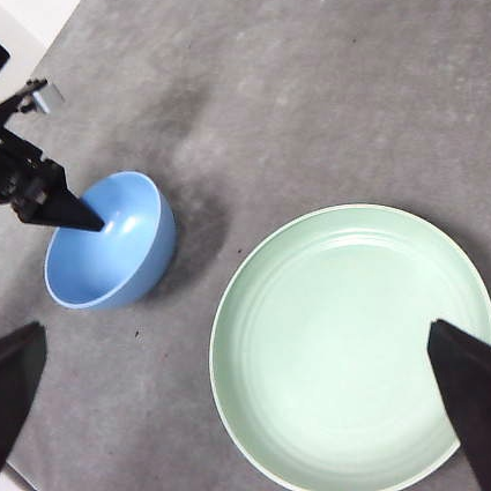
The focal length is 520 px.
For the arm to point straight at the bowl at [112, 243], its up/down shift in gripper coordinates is 14 centimetres down.
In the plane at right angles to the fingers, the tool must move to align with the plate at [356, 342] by 8 centimetres right and 14 centimetres down.
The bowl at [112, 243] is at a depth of 52 centimetres.
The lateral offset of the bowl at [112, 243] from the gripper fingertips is 12 centimetres left.
